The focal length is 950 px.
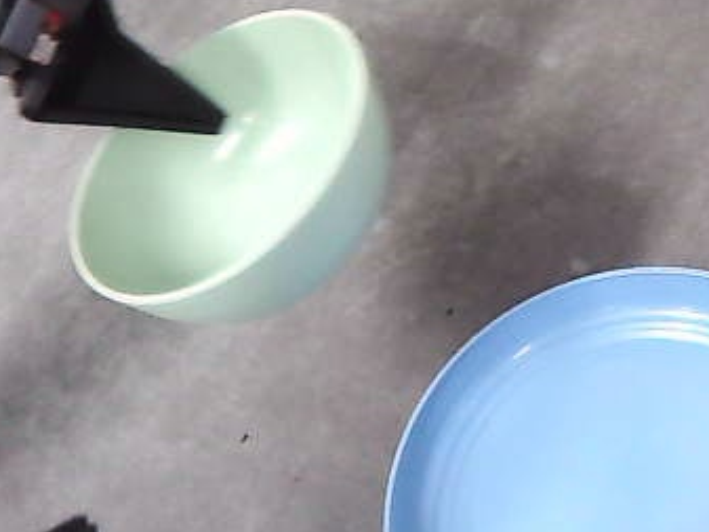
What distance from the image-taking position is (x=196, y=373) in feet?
1.700

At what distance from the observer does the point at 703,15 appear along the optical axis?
1.634 feet

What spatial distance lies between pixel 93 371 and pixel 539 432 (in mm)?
279

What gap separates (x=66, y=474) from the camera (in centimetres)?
52.1

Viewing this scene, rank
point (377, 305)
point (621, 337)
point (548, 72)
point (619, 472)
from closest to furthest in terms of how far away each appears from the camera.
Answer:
1. point (619, 472)
2. point (621, 337)
3. point (377, 305)
4. point (548, 72)

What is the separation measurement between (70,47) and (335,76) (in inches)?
3.94

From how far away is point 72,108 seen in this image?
0.389m

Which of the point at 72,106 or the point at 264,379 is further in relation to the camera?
the point at 264,379

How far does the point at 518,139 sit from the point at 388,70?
0.390 feet

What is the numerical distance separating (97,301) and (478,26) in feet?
0.932

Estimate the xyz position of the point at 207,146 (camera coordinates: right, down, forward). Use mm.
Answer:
(-64, -52, 429)

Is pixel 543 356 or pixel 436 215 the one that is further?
pixel 436 215

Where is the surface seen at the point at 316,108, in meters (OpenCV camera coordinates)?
(-0.015, -0.066, 0.405)

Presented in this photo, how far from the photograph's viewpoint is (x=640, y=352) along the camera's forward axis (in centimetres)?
39.6

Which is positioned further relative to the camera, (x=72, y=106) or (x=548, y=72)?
(x=548, y=72)

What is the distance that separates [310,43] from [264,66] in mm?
29

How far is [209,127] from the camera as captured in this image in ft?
1.365

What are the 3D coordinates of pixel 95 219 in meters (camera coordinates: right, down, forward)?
(-0.104, -0.018, 0.398)

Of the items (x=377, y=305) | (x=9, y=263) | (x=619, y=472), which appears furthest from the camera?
(x=9, y=263)

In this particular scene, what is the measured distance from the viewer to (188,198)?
425mm

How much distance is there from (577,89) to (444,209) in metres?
0.098

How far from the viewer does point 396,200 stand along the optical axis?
0.525 m

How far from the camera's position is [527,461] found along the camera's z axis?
0.391 metres
